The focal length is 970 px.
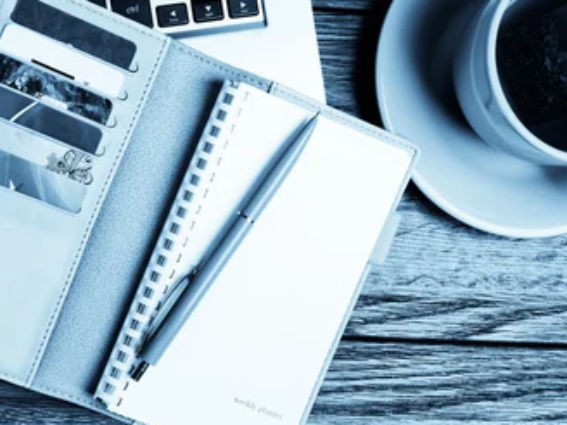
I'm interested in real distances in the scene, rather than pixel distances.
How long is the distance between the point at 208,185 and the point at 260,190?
0.09ft

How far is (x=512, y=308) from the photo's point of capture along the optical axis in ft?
2.00

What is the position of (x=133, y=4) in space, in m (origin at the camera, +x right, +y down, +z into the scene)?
(-0.08, -0.11, 0.51)

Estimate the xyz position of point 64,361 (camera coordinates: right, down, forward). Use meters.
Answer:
(-0.12, 0.08, 0.51)

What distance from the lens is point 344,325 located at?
55cm

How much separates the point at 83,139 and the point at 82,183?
0.02 metres

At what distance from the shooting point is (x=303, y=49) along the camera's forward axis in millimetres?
535

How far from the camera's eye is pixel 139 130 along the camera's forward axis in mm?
520

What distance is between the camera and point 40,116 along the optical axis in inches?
19.6

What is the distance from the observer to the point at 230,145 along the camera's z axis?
518 millimetres

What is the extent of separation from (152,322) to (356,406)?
0.15 m

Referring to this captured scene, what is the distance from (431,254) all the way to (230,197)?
0.14 meters

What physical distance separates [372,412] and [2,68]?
295mm

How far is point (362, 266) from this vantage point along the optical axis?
543 mm

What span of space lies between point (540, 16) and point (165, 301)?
0.83ft

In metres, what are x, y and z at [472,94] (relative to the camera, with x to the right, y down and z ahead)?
(0.10, -0.06, 0.52)

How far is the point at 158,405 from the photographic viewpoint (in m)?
0.52

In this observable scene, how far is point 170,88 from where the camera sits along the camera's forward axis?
1.71 feet
